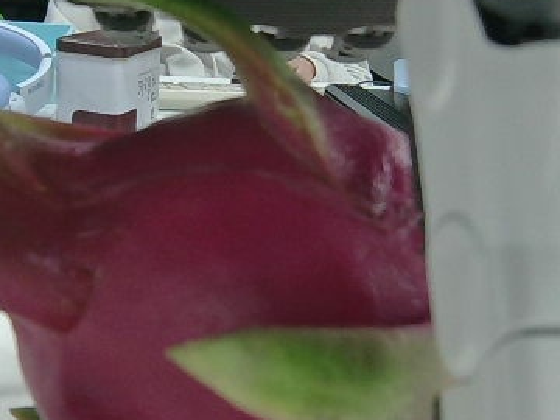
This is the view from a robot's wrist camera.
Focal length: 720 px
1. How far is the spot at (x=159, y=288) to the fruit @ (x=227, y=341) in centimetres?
Somewhere around 1.4 cm.
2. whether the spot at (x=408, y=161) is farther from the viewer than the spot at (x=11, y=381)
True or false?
False.
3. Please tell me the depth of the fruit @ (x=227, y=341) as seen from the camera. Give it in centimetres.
The depth is 9.9 cm.
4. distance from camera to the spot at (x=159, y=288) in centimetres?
10.4 cm.
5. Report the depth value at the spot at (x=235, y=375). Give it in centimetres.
9.7 cm or so.
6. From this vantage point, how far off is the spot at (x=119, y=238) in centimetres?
Somewhere near 10.5 cm.
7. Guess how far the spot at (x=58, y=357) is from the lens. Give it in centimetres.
Its depth is about 11.0 cm.
